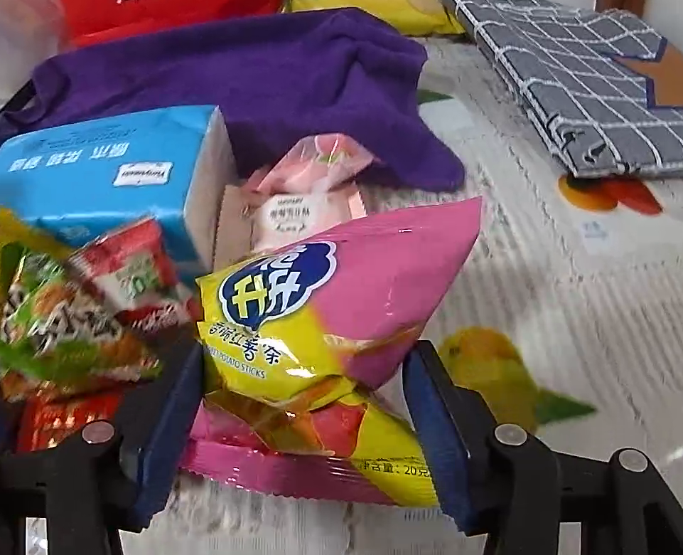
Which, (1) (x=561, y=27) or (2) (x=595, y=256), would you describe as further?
(1) (x=561, y=27)

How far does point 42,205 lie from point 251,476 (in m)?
0.15

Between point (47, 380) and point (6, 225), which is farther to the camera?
point (6, 225)

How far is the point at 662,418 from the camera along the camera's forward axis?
0.489 ft

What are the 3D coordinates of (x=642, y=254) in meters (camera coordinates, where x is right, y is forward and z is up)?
(0.172, 0.206, 0.009)

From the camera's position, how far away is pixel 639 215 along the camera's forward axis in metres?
0.22

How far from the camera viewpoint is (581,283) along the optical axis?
198mm

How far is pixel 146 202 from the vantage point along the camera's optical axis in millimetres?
165

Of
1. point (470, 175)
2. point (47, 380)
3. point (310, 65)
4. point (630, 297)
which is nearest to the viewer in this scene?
point (47, 380)

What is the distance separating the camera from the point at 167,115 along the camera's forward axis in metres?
0.20

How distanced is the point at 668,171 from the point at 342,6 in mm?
311

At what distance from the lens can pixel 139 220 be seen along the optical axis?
0.16m

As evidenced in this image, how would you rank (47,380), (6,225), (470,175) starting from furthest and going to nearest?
1. (470,175)
2. (6,225)
3. (47,380)

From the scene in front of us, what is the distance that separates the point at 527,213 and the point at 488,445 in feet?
0.60

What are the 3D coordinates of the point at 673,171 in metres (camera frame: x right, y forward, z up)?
(0.233, 0.234, 0.065)

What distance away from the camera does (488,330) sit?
0.19 meters

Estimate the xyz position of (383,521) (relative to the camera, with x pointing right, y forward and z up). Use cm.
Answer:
(1.6, 13.7, -8.6)

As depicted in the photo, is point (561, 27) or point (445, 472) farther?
point (561, 27)

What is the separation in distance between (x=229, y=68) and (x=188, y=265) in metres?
0.25

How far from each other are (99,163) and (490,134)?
0.789 feet

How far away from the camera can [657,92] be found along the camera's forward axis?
11.53 inches

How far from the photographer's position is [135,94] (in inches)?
13.19

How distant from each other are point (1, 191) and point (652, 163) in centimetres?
38.6
